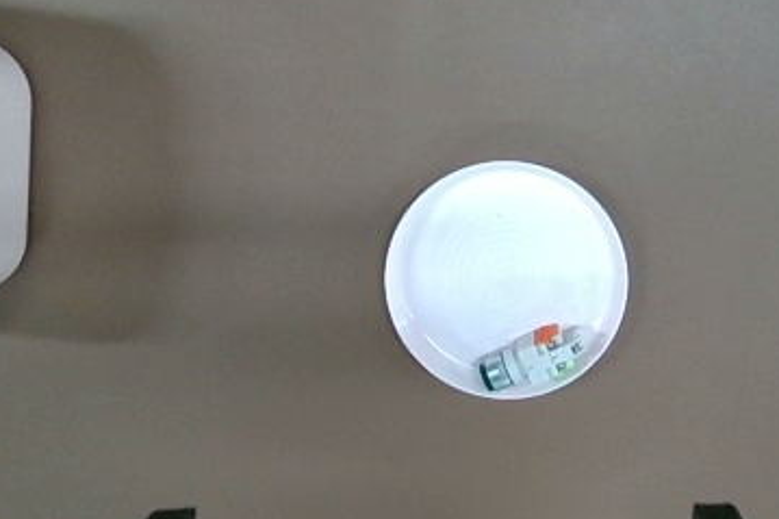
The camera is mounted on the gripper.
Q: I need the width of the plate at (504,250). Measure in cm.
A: 18.6 cm
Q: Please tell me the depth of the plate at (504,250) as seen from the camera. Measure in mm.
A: 651 mm
